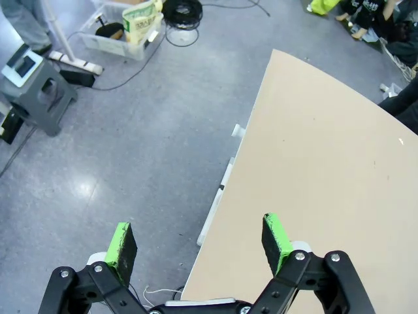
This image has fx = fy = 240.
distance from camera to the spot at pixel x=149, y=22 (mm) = 1378
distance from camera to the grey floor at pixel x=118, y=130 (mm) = 1386
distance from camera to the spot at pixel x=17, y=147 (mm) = 1299
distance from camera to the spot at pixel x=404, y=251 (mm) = 405
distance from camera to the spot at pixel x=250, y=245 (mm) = 377
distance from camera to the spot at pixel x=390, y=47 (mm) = 1929
